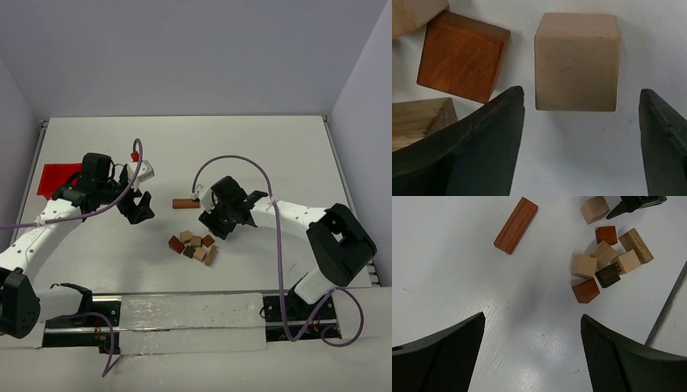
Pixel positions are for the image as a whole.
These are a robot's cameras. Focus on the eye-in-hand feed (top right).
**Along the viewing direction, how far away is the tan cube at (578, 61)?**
Estimated at 0.128 m.

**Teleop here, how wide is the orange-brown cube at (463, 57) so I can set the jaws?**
It's about 0.030 m across.

